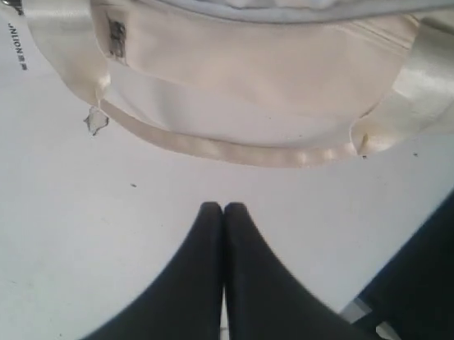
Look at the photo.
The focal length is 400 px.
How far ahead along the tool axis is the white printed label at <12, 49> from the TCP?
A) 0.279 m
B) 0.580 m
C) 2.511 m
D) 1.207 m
A) 0.279 m
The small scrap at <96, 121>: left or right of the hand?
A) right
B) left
B) left
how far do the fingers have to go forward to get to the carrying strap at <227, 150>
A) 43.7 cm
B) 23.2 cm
B) 23.2 cm
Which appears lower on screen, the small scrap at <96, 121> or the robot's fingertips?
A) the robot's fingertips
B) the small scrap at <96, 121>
A) the robot's fingertips
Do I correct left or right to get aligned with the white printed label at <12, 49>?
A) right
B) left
B) left
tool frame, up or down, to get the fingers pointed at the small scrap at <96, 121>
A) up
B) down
B) down
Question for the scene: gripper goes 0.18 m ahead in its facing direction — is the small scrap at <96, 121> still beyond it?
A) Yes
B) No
A) Yes
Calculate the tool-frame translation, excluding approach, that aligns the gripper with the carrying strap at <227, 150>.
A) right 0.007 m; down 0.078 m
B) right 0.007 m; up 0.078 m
A) right 0.007 m; down 0.078 m
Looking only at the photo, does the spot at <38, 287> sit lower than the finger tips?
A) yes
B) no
A) yes
